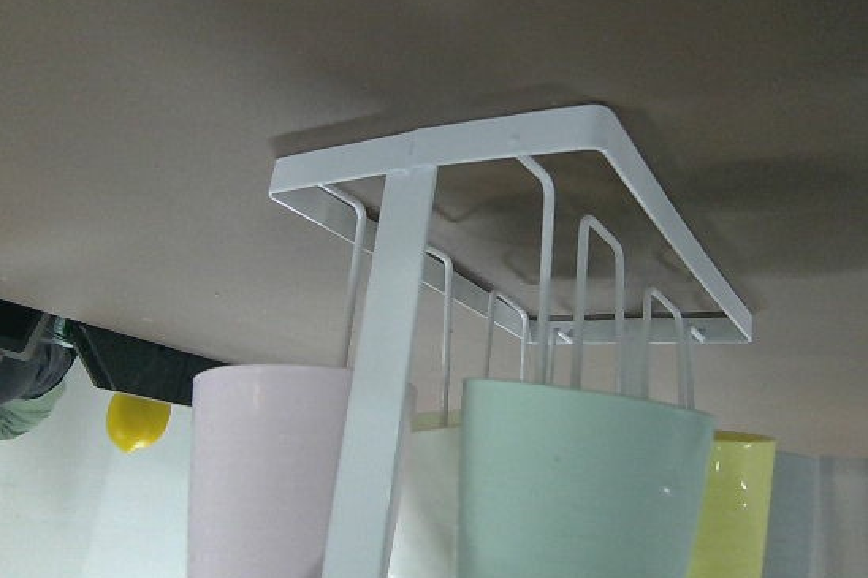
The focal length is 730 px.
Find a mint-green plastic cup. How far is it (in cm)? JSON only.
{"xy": [583, 482], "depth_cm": 19.0}
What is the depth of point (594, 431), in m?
0.192
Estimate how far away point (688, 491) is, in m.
0.203
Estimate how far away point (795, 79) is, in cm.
19.3
